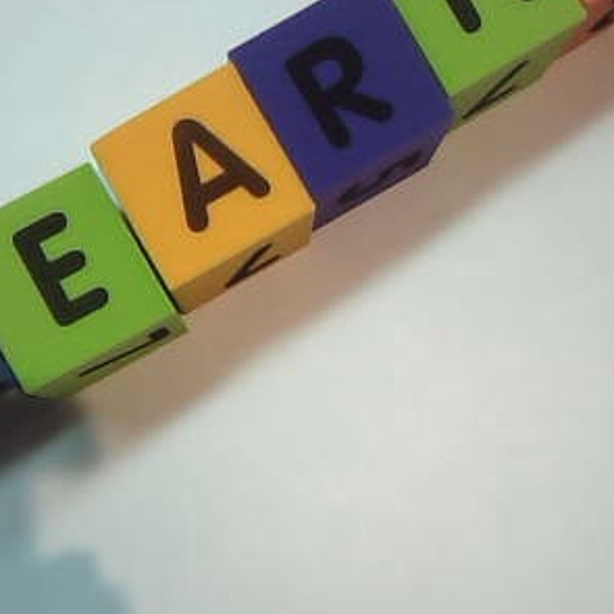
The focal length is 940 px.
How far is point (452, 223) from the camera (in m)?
0.331
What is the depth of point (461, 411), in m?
0.329
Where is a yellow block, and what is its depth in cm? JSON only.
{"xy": [215, 200], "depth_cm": 27.5}
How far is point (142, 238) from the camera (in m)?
0.273
